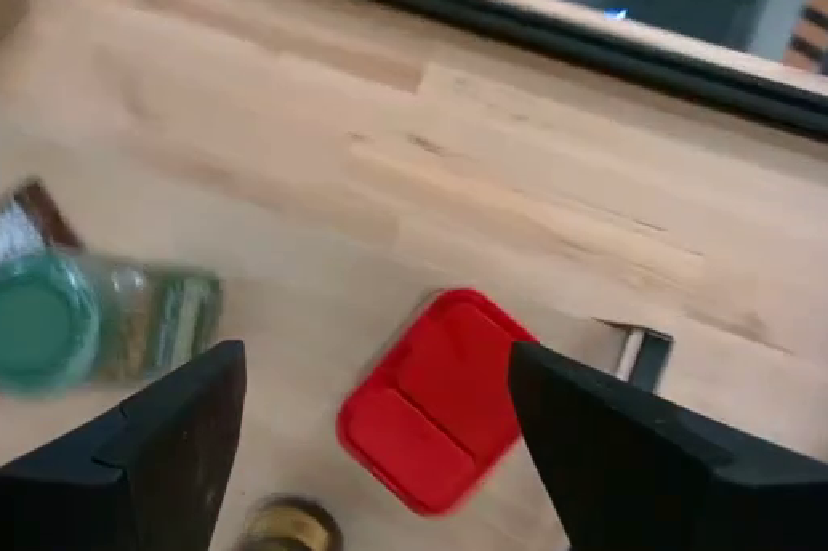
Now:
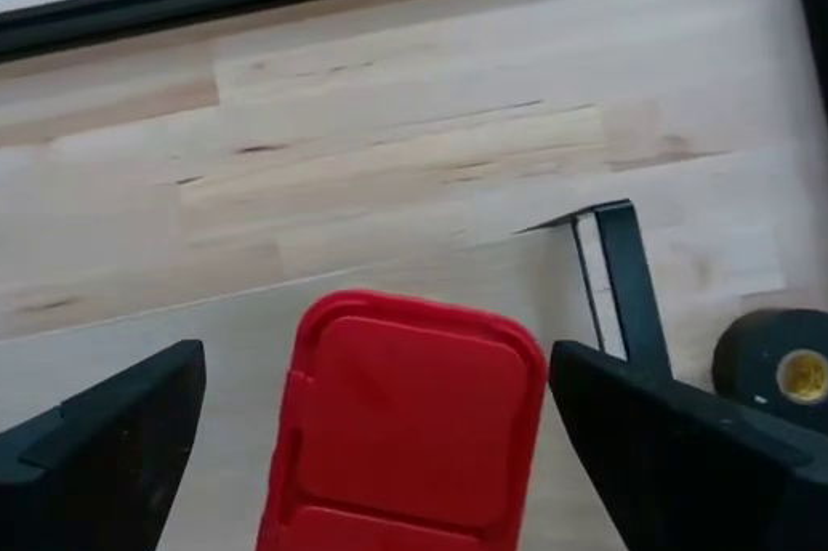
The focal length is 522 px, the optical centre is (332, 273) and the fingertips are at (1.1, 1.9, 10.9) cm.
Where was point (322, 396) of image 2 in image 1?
[434, 338]
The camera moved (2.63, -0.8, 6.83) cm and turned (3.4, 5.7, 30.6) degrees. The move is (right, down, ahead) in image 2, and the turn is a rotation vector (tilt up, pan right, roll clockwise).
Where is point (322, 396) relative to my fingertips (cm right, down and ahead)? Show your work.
Same point in image 1: (434, 338)
Lens distortion: small
Corrected for the turn = (434, 338) rotated by (-3.4, -5.7, -30.6) degrees = (410, 320)
Shift in x = 410 - 322 = 88 px
Pixels from centre = 410 - 332 = 78 px
Depth = (focal length · move right - pixels from centre · move ahead) / shift = (522 · 2.63 - 78 · 6.83) / 88 = (1372.86 - 532.74) / 88 = 840.12 / 88 = 9.5 cm
Right of the camera = (x - centre x) · depth / focal length = (322 - 332) · 9.5 / 522 = -0.2 cm
Down from the camera = (y - centre y) · depth / focal length = (396 - 273) · 9.5 / 522 = 2.2 cm
Offset = (right, down, depth) - fingertips = (-0.2, 2.2, 9.5) - (1.1, 1.9, 10.9) = (-1.3, 0.3, -1.4) cm
Between the fingers? yes
